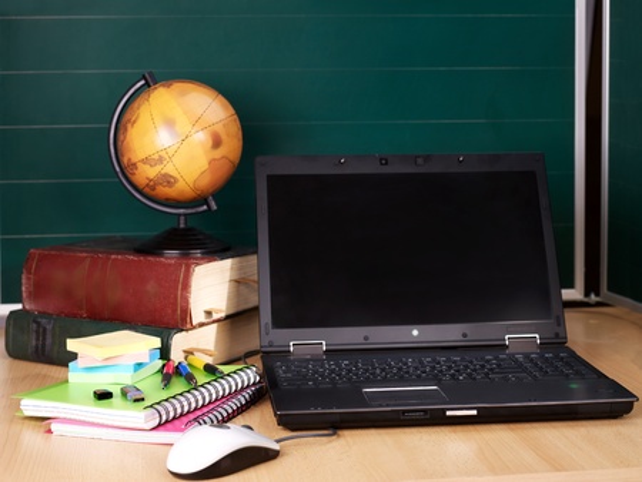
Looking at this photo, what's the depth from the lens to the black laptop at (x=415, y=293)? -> I'd say 6.0 feet.
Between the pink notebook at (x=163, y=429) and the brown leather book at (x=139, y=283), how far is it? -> About 1.0 feet, straight-line.
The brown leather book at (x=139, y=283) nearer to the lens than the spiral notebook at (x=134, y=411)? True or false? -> False.
